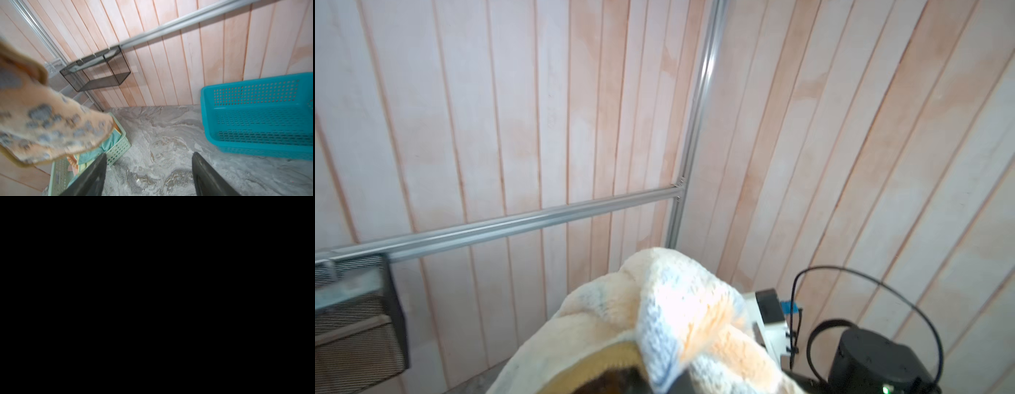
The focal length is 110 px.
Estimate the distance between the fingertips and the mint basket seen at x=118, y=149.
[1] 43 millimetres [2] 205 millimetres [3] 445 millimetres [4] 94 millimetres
3
